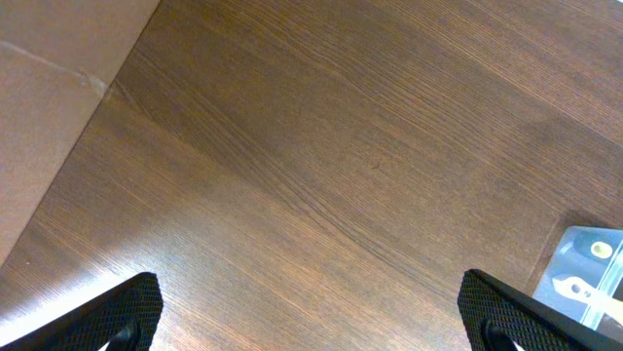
If the end effector travels 400 mm straight along where it's pointed, does it stop short of the container near (589,278)?
A: No
B: Yes
Answer:
A
distance left right from fingers to the container near (589,278)?
A: left by 329 mm
B: right by 329 mm
Answer:
B
